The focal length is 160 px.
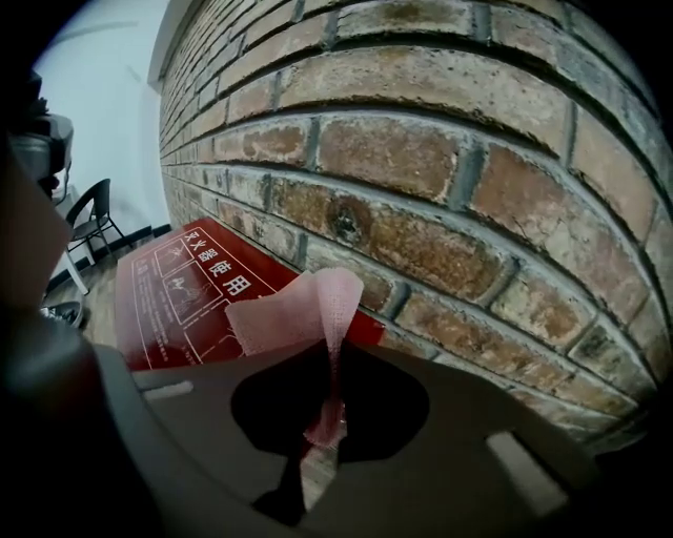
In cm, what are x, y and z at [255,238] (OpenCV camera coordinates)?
(-12.8, -3.9, 23.1)

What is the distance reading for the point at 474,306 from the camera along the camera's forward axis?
0.328ft

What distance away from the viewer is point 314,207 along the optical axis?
0.15 metres

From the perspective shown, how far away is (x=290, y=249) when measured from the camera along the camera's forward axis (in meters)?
0.19

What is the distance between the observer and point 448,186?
83 millimetres

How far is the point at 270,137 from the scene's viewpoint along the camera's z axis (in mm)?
138

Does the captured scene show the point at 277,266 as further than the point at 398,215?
Yes

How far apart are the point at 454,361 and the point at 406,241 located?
0.462 ft

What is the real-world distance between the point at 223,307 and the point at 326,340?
3.82 inches

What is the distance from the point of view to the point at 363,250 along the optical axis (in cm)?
13.7

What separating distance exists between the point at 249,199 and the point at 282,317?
173 millimetres

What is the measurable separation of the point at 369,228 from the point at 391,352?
91mm

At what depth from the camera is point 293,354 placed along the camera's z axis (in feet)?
0.24

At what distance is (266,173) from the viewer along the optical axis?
16.3 centimetres

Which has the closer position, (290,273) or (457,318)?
(457,318)

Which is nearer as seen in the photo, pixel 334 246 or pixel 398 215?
pixel 398 215

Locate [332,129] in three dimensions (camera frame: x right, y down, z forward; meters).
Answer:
(-0.003, -0.107, 0.105)
